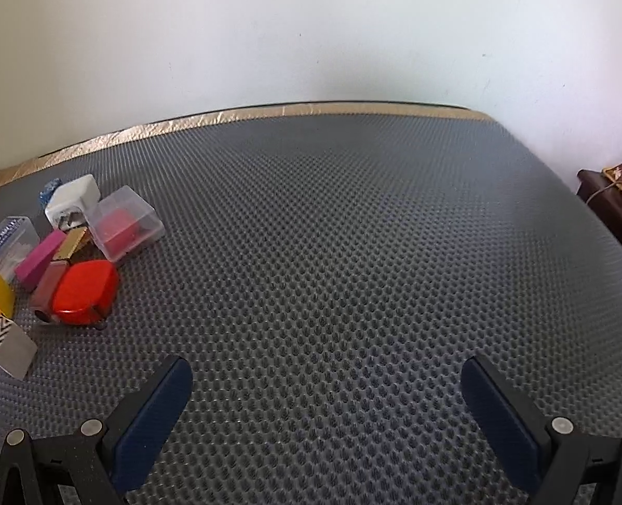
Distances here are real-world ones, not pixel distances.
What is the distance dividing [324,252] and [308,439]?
0.13 metres

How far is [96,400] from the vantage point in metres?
0.14

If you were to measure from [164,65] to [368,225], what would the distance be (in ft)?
1.37

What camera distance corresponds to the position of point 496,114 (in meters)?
0.47

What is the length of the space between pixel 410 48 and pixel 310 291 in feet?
1.40

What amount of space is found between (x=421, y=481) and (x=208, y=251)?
0.20 meters

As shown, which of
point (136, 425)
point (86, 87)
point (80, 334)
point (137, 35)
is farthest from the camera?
point (86, 87)

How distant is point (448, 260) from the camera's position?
0.21 m

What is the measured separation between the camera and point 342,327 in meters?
0.18

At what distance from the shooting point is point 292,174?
28.8 centimetres

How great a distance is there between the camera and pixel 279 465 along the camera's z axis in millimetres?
128

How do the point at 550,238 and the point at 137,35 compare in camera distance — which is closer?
the point at 550,238

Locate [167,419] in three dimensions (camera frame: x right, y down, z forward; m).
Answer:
(-0.048, 0.054, 0.087)

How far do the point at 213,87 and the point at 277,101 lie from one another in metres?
0.10

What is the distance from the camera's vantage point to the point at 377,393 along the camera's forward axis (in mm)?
152

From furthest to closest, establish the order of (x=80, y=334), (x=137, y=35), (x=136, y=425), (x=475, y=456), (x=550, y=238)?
1. (x=137, y=35)
2. (x=550, y=238)
3. (x=80, y=334)
4. (x=475, y=456)
5. (x=136, y=425)

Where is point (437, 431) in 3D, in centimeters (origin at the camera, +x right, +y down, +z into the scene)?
(6.4, 9.1, 13.6)

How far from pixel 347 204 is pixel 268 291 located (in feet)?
0.34

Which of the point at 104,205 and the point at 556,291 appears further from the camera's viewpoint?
the point at 104,205

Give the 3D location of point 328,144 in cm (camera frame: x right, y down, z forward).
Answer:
(1.8, -11.6, 32.7)

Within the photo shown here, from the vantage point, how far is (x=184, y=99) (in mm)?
445

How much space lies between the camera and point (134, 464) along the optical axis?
62mm

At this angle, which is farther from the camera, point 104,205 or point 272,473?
point 104,205
